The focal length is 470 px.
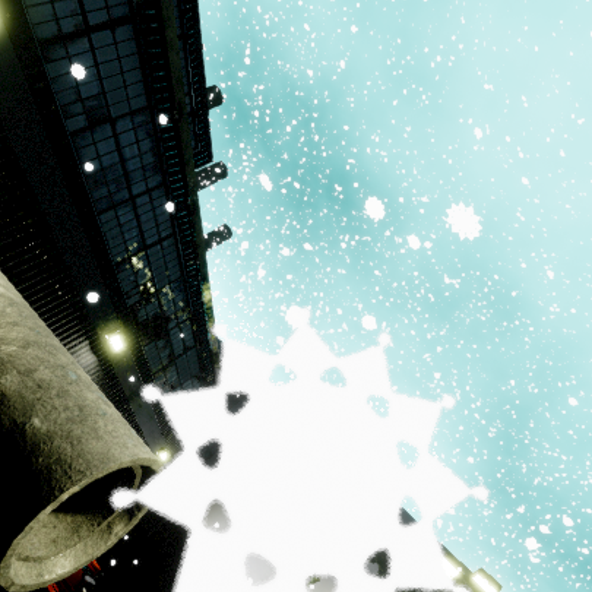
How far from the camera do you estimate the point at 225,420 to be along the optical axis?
237 mm

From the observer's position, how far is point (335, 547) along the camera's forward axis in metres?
0.21

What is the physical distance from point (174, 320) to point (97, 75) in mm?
5813

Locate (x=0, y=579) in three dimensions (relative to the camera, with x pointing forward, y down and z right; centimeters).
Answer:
(247, 157, -162)

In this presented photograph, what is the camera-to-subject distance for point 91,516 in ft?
10.6

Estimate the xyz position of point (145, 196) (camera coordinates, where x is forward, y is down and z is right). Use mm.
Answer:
(8717, -1777, -2758)

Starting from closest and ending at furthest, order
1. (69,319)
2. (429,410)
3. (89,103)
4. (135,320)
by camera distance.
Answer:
(429,410)
(89,103)
(69,319)
(135,320)

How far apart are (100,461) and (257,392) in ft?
9.16

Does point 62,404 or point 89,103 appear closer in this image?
point 62,404

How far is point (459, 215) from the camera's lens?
183cm

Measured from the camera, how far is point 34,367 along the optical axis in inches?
120

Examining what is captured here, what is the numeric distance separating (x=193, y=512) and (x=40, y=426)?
299cm

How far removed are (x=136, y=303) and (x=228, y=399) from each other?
36.6 feet

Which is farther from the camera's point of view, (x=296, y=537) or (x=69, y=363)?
(x=69, y=363)

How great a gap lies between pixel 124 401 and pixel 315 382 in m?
12.3

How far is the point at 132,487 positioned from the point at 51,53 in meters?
5.87

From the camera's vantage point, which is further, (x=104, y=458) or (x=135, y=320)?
(x=135, y=320)

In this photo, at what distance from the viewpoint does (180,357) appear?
12412mm

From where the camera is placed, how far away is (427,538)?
22 cm

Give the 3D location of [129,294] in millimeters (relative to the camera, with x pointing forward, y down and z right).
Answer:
(9780, 13, -3473)

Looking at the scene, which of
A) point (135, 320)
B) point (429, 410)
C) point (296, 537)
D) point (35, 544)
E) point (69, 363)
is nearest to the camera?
point (296, 537)

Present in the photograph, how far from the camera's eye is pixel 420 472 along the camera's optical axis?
0.24m

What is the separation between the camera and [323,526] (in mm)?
218
